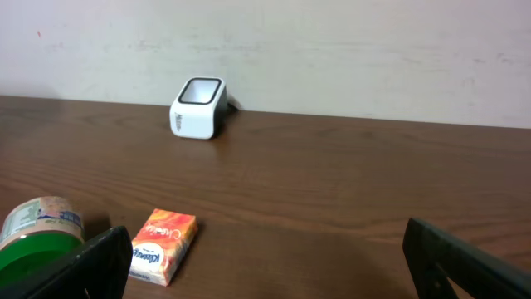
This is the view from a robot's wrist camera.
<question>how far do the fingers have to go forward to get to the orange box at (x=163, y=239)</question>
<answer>0.137 m in the pointing direction.</answer>
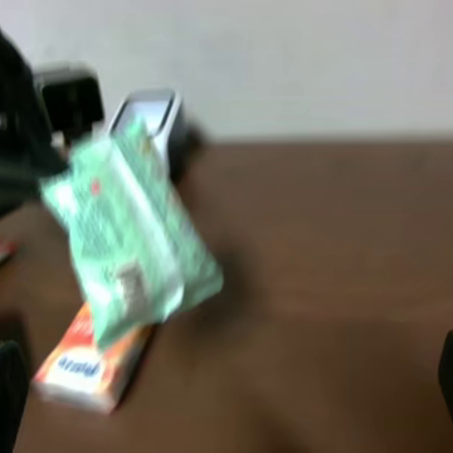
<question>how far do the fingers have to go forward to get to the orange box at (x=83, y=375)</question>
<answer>0.121 m in the pointing direction.</answer>
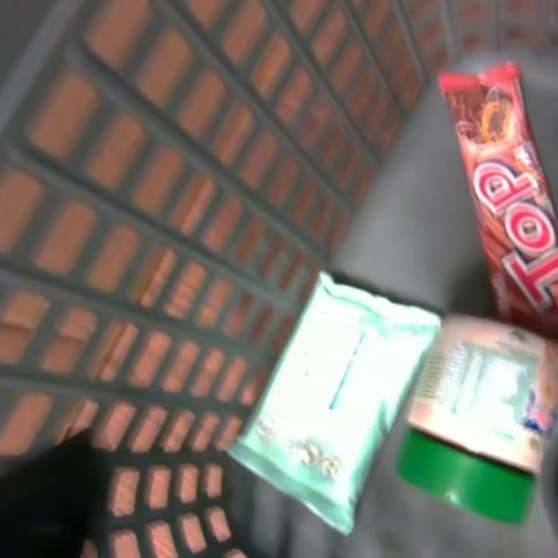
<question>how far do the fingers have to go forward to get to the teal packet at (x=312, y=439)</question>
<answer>0.152 m in the pointing direction.</answer>
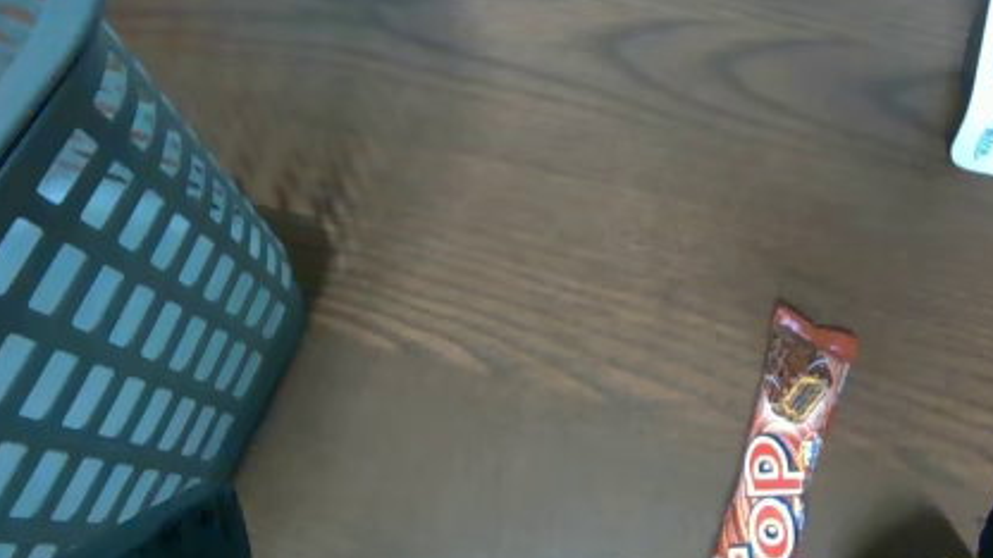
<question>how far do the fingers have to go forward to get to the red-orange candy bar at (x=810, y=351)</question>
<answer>0.306 m in the pointing direction.</answer>
